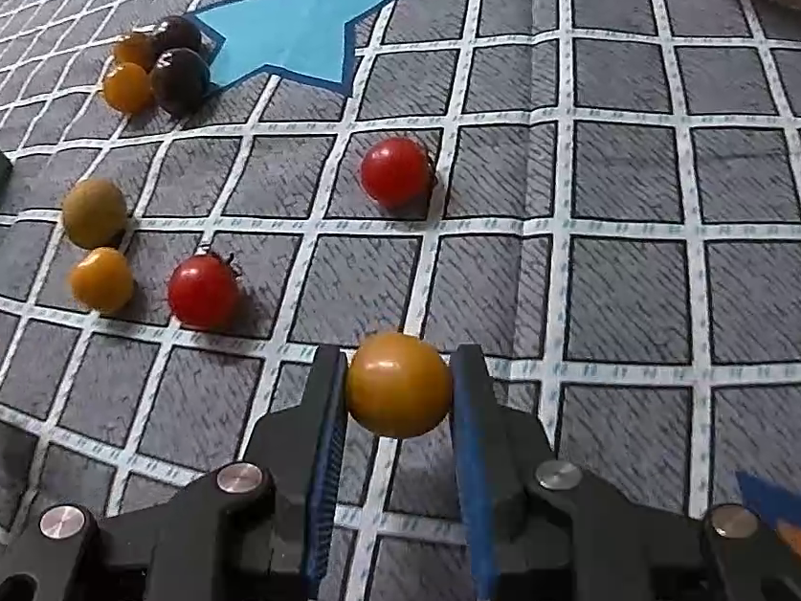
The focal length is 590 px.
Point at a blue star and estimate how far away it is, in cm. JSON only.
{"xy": [294, 29], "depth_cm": 25.6}
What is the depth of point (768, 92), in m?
0.17
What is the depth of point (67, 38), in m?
0.33
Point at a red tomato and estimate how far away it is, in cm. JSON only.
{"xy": [204, 288], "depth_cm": 16.4}
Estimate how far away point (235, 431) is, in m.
0.15
